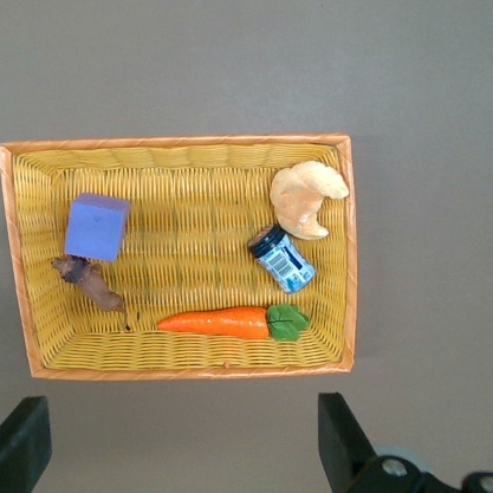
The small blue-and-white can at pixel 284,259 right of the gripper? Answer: Yes
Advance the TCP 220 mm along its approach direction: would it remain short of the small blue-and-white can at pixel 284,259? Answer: Yes
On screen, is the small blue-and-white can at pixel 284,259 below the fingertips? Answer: No
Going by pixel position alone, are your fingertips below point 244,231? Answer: Yes
